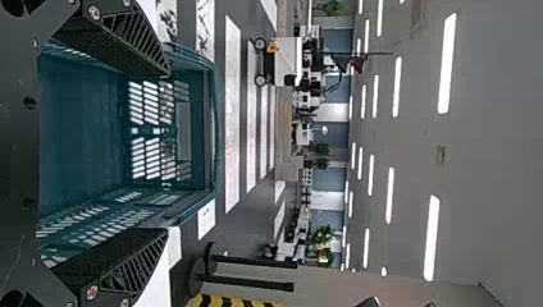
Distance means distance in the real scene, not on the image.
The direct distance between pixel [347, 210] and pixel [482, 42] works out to 11.11 m.
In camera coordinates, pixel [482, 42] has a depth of 2.90 m.
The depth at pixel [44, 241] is 0.25 m.
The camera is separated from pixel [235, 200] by 3.59 m.
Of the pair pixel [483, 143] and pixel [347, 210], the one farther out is pixel [347, 210].
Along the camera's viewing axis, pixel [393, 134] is 6.13 m out.
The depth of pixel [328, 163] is 14.09 m.
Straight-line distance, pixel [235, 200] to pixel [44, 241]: 3.40 m.
